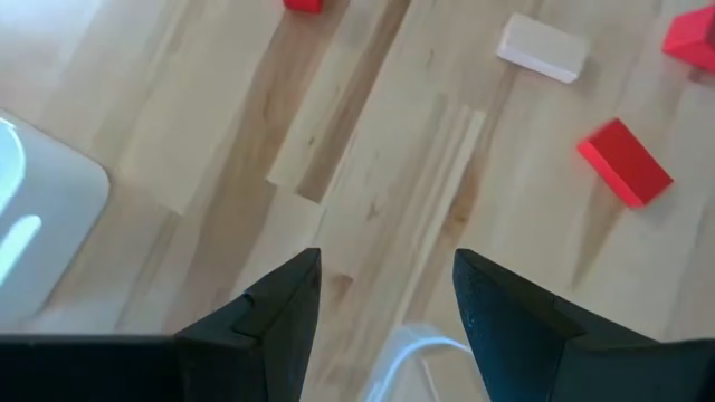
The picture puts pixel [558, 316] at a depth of 67 millimetres.
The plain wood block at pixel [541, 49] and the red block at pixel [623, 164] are 102 millimetres apart.
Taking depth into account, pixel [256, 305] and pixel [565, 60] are 288 millimetres apart.
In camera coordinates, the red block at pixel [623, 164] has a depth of 255 millimetres.
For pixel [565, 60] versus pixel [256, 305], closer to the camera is pixel [256, 305].
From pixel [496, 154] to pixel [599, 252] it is 104 millimetres.
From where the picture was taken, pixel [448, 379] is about 254 millimetres away.
